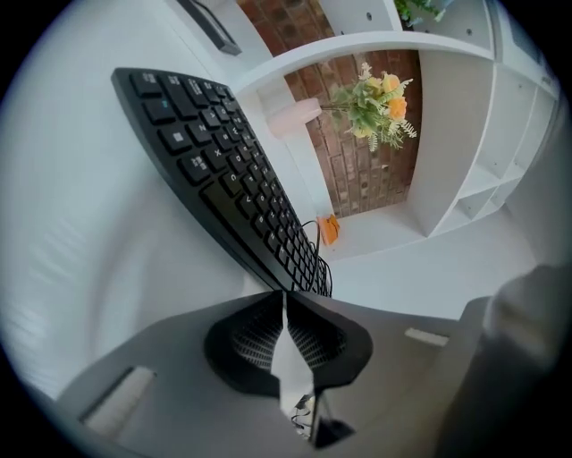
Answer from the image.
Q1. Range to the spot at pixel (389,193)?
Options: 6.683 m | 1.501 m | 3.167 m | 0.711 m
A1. 0.711 m

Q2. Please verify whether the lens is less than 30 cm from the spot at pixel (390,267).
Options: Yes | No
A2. No

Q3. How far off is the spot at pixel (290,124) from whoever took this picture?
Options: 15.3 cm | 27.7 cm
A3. 27.7 cm

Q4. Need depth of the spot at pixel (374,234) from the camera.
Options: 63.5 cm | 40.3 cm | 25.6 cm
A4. 63.5 cm

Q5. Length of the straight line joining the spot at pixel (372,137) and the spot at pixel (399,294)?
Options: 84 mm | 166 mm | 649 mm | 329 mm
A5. 649 mm

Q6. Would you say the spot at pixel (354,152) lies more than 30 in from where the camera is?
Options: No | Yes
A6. No

